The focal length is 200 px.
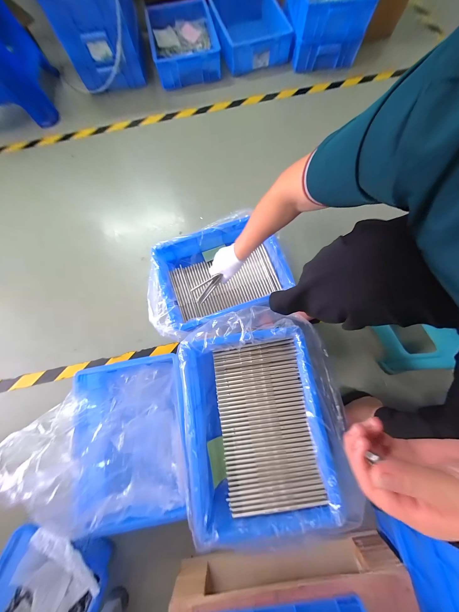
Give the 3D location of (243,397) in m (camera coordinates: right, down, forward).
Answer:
(0.036, 0.232, 0.514)

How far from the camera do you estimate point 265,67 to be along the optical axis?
37.08 inches

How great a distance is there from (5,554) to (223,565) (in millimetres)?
551

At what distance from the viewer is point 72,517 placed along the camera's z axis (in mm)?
487

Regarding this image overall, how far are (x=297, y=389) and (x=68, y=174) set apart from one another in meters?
1.39

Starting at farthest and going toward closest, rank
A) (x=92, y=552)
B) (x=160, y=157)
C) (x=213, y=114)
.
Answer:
(x=160, y=157), (x=213, y=114), (x=92, y=552)

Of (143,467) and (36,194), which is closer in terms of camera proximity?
(143,467)

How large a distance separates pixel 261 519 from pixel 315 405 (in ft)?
0.85

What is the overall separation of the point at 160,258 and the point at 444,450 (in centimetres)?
72.3

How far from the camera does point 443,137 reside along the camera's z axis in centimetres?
15.1

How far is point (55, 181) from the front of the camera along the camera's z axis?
3.318ft

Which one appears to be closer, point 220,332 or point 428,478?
point 428,478

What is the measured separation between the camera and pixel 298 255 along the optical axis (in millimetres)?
590

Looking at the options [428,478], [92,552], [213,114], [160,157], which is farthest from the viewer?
[160,157]

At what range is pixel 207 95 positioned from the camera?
3.371 ft

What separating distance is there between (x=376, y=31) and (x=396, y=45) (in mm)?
236

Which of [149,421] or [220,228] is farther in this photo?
[220,228]

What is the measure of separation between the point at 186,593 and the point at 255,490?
30.6 centimetres

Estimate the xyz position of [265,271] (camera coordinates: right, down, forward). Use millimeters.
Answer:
(130, -122, 725)

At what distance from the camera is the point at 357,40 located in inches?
33.54

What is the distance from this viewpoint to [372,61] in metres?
0.99

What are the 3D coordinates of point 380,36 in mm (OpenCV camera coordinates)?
(684, -1220, 919)

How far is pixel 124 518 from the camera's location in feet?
1.67
